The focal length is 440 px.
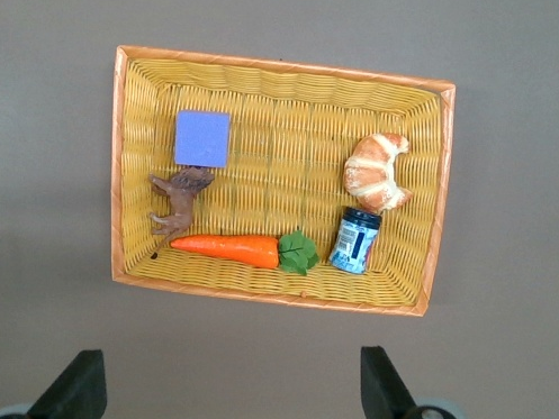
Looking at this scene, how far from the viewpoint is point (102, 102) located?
54.7cm

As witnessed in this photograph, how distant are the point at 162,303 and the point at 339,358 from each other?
0.835ft

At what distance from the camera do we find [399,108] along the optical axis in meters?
0.54

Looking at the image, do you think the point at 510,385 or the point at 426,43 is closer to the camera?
the point at 426,43

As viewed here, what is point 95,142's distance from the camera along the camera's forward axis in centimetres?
55.4

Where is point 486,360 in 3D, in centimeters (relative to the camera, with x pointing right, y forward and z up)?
(28.7, 61.8, -20.9)

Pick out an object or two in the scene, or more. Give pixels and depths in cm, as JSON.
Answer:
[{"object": "yellow basket", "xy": [126, 173], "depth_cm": 50.9}]

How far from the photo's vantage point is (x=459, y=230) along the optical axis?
0.59 meters

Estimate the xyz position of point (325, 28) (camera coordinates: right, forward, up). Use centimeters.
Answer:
(5.7, 54.0, 22.7)

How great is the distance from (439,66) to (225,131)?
0.935ft

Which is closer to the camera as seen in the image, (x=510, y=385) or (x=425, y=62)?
(x=425, y=62)

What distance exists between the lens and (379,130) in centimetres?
55.8

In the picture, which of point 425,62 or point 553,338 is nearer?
point 425,62

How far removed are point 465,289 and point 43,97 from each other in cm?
61.3

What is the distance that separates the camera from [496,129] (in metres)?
0.57

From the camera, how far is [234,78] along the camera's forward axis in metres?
0.51

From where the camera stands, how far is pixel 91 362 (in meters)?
0.14

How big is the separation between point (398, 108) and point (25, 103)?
47.6 cm
